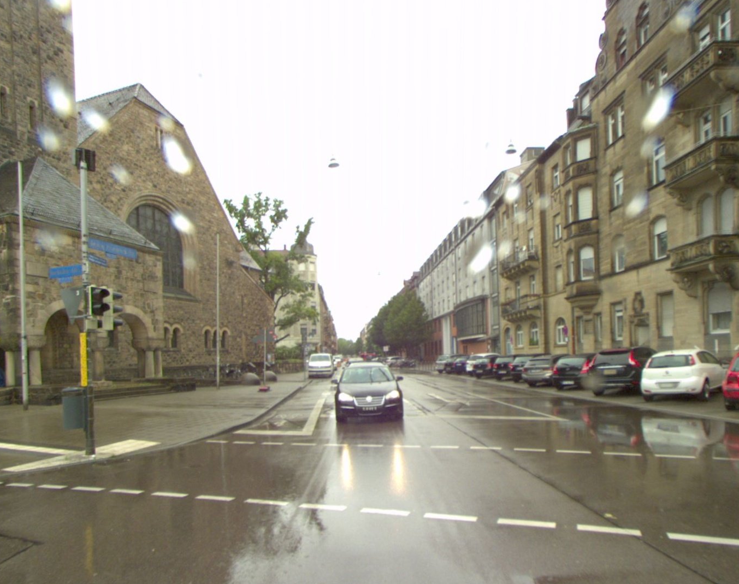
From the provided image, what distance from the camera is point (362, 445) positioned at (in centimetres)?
956

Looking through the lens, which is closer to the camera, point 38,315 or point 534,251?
point 38,315

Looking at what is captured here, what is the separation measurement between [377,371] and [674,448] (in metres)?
8.76

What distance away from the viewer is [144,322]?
23.0m

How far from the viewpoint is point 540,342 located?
1479 inches

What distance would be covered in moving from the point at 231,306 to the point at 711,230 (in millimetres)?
32069

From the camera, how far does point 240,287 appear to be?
1640 inches

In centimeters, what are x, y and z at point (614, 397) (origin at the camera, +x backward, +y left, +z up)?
(-1693, -858, -375)

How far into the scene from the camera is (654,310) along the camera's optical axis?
24.3 m

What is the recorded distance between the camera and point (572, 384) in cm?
1989

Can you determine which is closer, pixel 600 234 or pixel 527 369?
pixel 527 369

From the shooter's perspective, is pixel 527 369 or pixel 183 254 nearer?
pixel 527 369

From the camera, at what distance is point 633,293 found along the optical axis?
2613 centimetres

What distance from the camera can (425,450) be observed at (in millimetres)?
8744

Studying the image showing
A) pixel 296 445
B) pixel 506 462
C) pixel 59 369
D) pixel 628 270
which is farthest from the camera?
pixel 628 270

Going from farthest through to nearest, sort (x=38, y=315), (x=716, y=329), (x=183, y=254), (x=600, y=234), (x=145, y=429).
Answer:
(x=183, y=254) → (x=600, y=234) → (x=716, y=329) → (x=38, y=315) → (x=145, y=429)

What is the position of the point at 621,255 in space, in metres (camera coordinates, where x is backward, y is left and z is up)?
(-28.14, -14.04, 1.86)

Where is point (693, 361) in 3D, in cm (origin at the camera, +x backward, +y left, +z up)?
(-1399, -928, -202)

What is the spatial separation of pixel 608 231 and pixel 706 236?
7.67 metres

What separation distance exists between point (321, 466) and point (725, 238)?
61.3 ft

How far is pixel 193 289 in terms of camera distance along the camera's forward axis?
3690 cm

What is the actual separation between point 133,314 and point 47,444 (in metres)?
12.5

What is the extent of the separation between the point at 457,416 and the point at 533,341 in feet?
90.7
